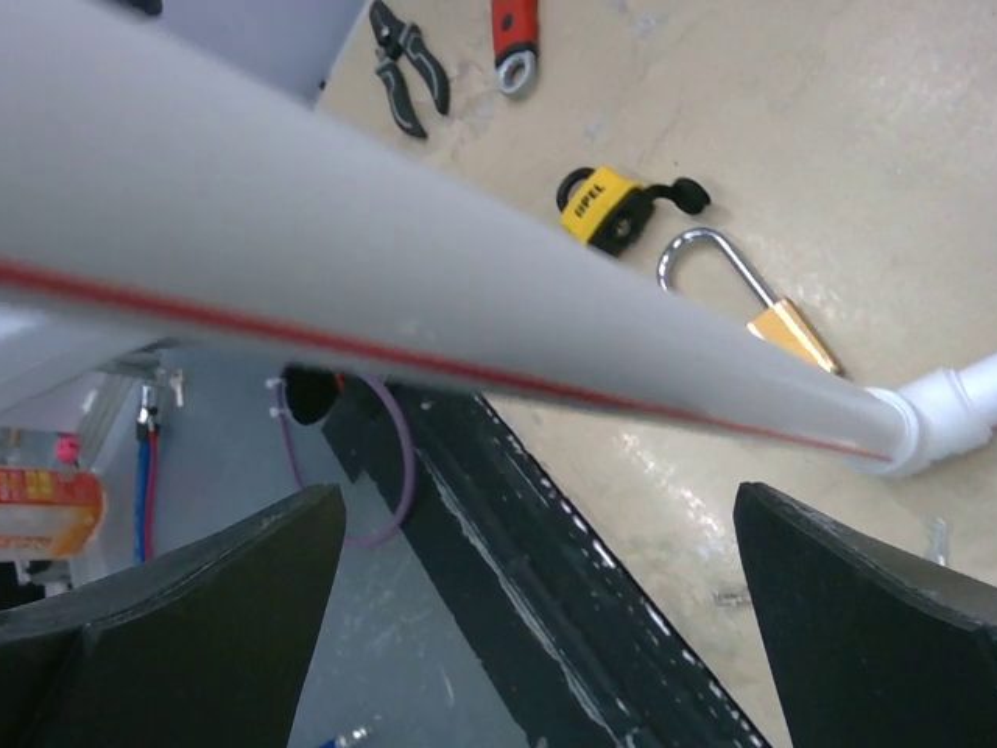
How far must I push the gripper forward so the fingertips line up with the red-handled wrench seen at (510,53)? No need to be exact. 41 cm.
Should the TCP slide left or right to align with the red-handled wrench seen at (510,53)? Left.
